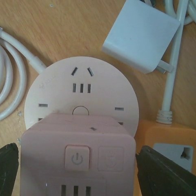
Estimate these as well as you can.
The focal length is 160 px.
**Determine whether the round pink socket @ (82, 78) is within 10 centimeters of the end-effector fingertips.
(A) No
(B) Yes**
(B) Yes

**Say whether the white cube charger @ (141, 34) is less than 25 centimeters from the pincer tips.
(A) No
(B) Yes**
(B) Yes

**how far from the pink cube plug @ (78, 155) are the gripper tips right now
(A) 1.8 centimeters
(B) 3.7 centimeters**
(A) 1.8 centimeters

